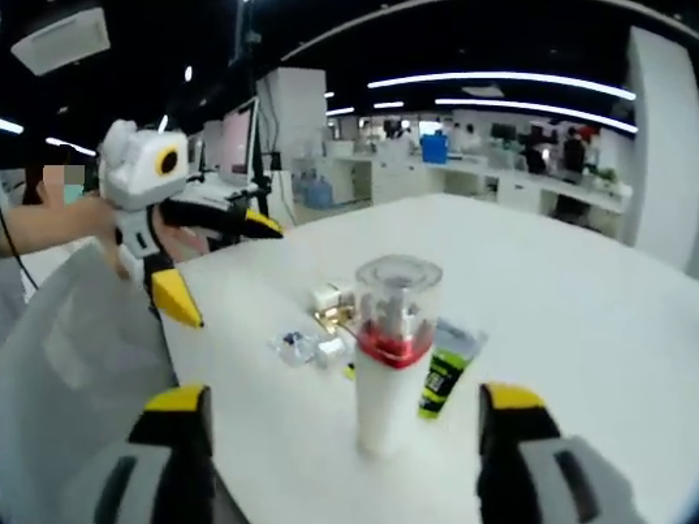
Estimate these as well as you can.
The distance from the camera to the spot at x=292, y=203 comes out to 7 feet.
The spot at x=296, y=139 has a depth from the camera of 14 feet.
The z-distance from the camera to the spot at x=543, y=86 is 11 feet.
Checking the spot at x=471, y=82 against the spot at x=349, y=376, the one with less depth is the spot at x=349, y=376.
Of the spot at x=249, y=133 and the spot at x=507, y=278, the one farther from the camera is the spot at x=249, y=133.
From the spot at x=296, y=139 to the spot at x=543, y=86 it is 15 feet.
